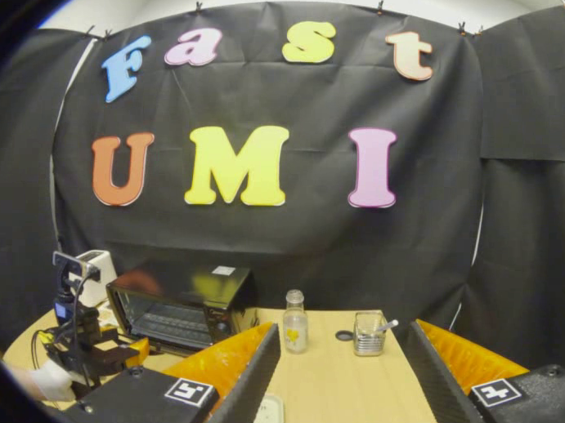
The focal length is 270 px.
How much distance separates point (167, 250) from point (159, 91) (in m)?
0.700

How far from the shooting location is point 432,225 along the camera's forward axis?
813mm

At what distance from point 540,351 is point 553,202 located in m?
0.514

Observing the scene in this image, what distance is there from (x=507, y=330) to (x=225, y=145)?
1.204m

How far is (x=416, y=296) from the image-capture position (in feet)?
2.729

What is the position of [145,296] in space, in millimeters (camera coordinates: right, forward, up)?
(-322, 509, -206)

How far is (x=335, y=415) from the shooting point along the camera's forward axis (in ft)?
1.106

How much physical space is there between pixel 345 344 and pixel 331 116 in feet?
2.666

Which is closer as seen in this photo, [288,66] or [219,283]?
[219,283]

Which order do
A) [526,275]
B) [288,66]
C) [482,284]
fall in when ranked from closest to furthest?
[526,275]
[482,284]
[288,66]

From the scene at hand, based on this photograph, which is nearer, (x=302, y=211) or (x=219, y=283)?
(x=219, y=283)

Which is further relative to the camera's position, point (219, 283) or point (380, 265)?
point (380, 265)

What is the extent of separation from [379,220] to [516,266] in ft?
1.659

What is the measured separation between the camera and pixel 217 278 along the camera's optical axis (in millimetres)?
615

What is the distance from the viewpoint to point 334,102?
845mm

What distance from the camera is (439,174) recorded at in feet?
2.634

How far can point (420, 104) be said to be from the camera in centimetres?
78.9

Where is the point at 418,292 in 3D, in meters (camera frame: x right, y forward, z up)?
(0.490, 0.830, -0.343)

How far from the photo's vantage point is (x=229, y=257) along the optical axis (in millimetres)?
905

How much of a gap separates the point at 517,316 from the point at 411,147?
75.2cm

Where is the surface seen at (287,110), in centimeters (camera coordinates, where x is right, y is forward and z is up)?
(0.2, 87.0, 40.4)

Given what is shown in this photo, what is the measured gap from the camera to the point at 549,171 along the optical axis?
443mm

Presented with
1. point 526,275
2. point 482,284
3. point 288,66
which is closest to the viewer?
point 526,275
